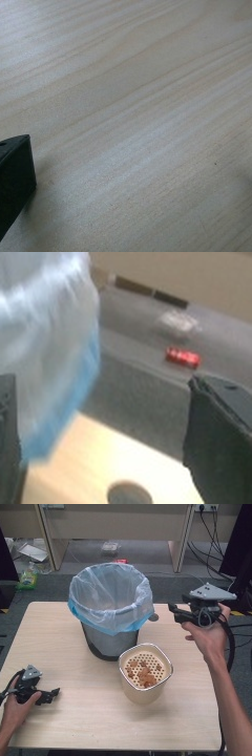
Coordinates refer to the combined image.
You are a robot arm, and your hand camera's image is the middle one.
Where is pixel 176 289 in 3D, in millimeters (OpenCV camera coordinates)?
(179, -328, 1591)

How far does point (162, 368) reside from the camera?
70.04 inches

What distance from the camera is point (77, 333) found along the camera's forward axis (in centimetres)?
22.4

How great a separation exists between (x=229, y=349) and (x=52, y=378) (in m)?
1.888

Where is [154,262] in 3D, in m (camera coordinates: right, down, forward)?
(0.101, -0.423, 1.563)

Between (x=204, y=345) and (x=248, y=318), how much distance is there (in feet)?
1.540

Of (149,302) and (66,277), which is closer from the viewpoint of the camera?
(66,277)

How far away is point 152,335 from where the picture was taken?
6.477 ft

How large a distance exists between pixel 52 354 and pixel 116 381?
1.339m

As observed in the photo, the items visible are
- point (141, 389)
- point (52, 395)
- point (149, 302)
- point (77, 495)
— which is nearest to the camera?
point (52, 395)

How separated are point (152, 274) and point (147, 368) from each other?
15.15 inches

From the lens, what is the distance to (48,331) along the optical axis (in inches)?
7.61

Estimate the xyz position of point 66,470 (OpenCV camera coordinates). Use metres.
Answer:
(-0.066, 0.102, 0.456)

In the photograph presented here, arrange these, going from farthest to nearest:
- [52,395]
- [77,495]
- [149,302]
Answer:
[149,302]
[77,495]
[52,395]

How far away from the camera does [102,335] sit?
1875 millimetres

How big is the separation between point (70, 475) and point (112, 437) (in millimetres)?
82

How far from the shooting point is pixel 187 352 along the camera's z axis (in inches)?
74.15

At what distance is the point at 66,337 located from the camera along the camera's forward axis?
0.211 meters

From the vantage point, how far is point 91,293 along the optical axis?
9.24 inches

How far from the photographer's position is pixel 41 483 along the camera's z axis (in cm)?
43.3

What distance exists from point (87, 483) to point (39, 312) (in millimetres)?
299

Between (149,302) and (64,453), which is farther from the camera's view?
(149,302)
